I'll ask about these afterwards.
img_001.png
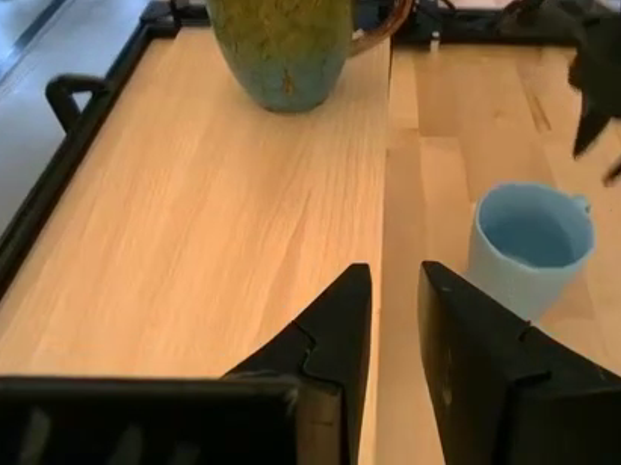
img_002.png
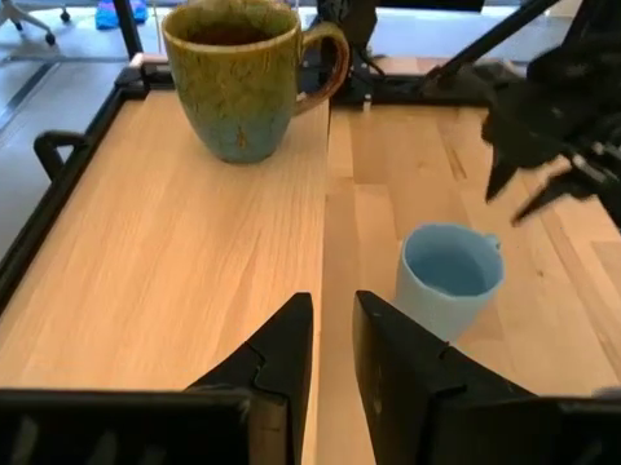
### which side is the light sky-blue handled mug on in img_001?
Right.

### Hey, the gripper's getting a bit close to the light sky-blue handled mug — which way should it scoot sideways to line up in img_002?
Right.

